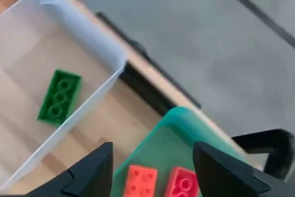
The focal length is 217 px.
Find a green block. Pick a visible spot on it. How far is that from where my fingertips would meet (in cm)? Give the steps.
Where the fingertips would meet: pixel (155, 150), depth ≈ 10.9 cm
Green block: pixel (59, 96), depth ≈ 25.0 cm
Forward = object depth - fingertip depth = 25.0 - 10.9 = 14.1 cm
Right of the fingertips ≈ -9.8 cm
Down from the fingertips ≈ -3.8 cm
Total distance = √(forward² + right² + down²) = √(14.1² + (-9.8)² + (-3.8)²) = 17.6 cm
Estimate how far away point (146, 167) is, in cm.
26.7
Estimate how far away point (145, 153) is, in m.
0.271
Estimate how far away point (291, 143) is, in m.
0.260
